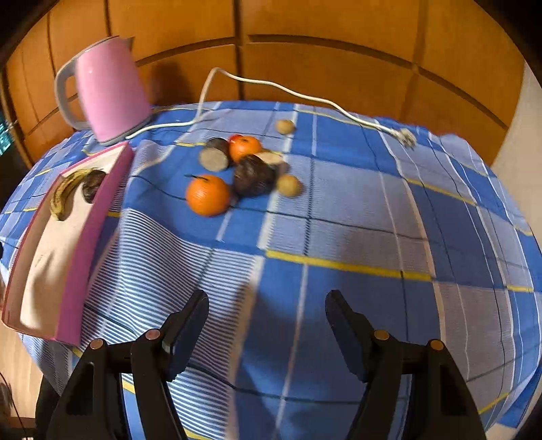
If the wrist camera rolled 180 degrees about its lens axis, on which side of the dark round fruit located at (93, 180) would the small pale round fruit located at (288, 185) appear, left or right?
Answer: Left
Which direction, right or left, must x grow across the image so that the pink kettle gets a larger x than the orange fruit located at (207, 193)?
Answer: Left
False or true: from the camera, it is false that the orange fruit located at (207, 193) is left of the pink kettle?
Answer: True
After turning the image a quarter turn counterclockwise, would the dark round fruit located at (93, 180) sit below or above the small pale round fruit located at (288, 185)?
Answer: Below
A laser rangefinder at the camera fires one pulse that strikes both the orange fruit located at (207, 193) and the pink kettle. Does the reflection off the orange fruit located at (207, 193) come back later?
Answer: No
